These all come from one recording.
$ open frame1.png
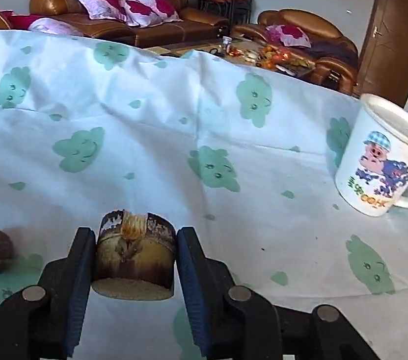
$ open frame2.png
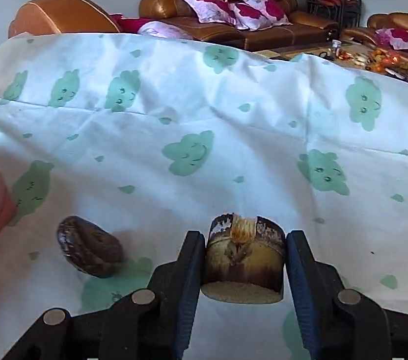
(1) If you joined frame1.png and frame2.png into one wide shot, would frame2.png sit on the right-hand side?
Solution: no
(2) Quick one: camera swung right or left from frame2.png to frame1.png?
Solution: right
